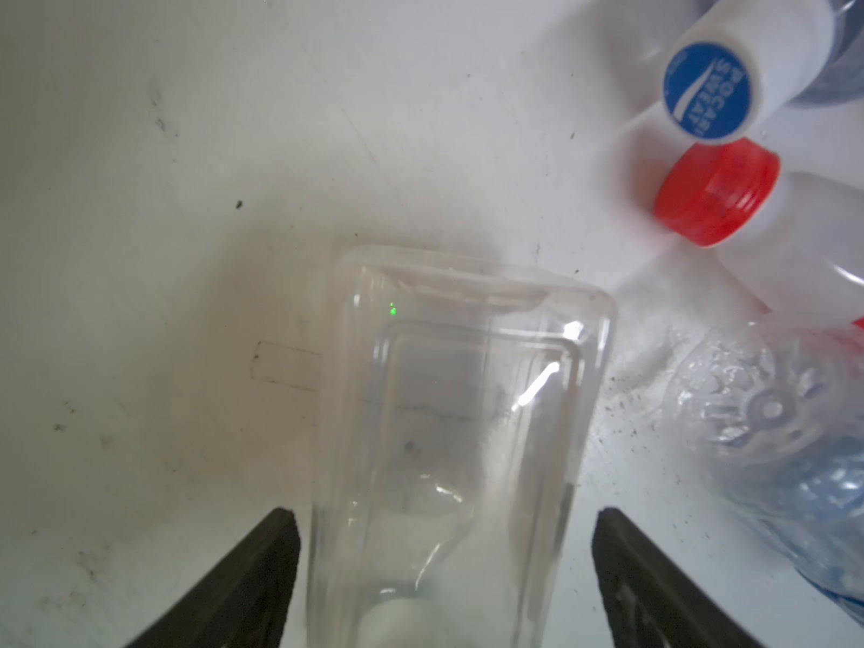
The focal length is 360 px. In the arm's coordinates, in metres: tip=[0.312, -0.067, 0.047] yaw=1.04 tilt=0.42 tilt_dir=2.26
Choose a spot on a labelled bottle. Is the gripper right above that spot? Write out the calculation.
Labelled bottle: at (843, 257)
Where the gripper would land: (433, 467)
Error right in the image ≈ 0.114 m
Error up in the image ≈ 0.067 m
Image right, in the arm's axes = (cos(yaw), sin(yaw)) = (cos(1.04), sin(1.04)) = (0.506, 0.862)
Image up, in the arm's axes = (-sin(yaw), cos(yaw)) = (-0.862, 0.506)
Move = error right × image right + error up × image up = 0.114 × (0.506, 0.862) + 0.067 × (-0.862, 0.506) = (0.000, 0.132) m
Goal = tip + move = (0.312, -0.067) + (0.000, 0.132) = (0.312, 0.065) m
Length of the move = √(0.000² + 0.132²) = 0.132 m
Lined up (within 0.02 m)? 0.132 ≥ 0.02, so no
